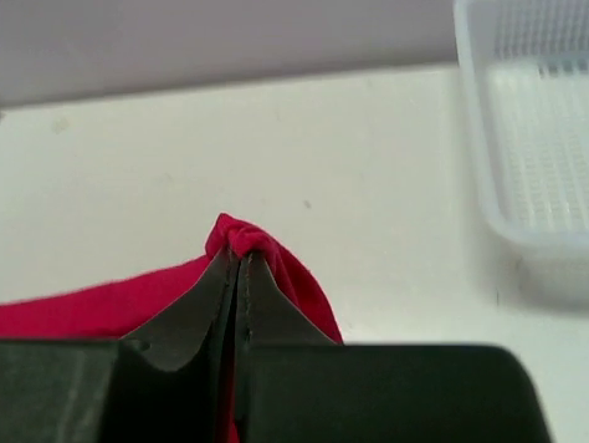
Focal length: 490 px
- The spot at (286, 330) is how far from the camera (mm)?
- Approx. 84 millimeters.
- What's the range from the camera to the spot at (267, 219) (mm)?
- Approx. 589 millimeters.
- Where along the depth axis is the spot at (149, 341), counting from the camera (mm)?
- Approx. 76 millimeters.
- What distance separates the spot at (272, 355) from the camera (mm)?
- Approx. 34 millimeters.
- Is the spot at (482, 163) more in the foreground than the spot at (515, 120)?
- Yes.
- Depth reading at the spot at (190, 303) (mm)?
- Approx. 97 millimeters.
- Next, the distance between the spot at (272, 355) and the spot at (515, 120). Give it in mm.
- Approx. 617 millimeters.
